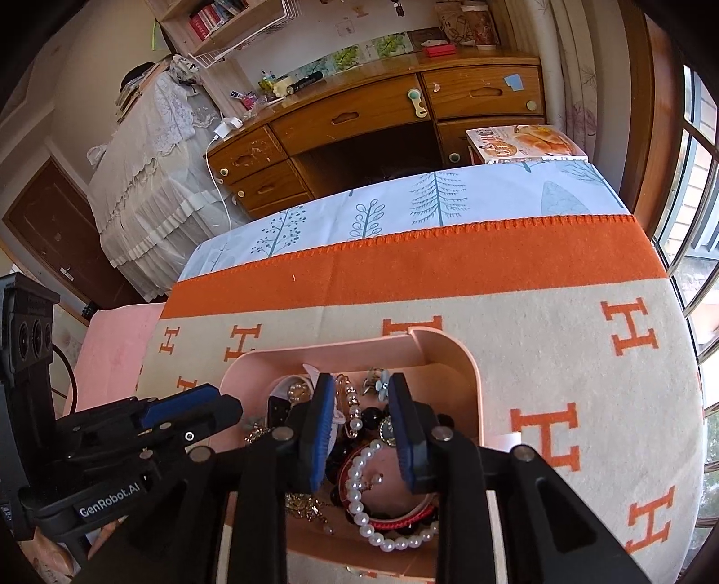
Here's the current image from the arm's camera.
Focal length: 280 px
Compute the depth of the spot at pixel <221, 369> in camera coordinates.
In this image, the depth of the spot at pixel <221, 369> is roughly 10.2 in.
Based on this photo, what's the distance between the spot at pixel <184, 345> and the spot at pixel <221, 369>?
The spot at pixel <221, 369> lies at a distance from the spot at pixel <184, 345> of about 4.0 in.
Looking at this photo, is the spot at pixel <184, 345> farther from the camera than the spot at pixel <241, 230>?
no
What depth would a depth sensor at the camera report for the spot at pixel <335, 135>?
Measured from the camera, the spot at pixel <335, 135> is 28.9 in away.
